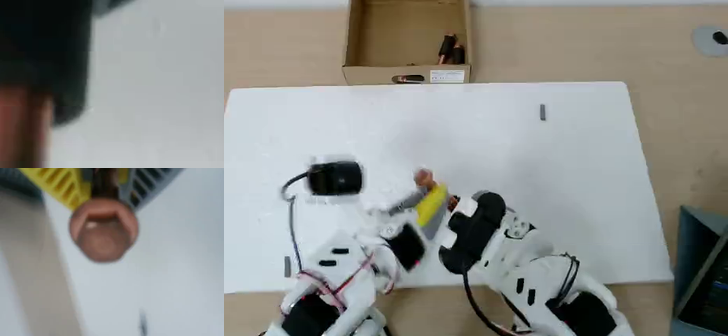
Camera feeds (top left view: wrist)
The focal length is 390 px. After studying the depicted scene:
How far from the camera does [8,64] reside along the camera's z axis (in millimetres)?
90

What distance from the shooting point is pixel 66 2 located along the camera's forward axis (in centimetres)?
9.6

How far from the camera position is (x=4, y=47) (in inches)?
3.55

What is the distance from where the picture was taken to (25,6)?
0.304ft

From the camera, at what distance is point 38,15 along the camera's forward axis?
3.66 inches
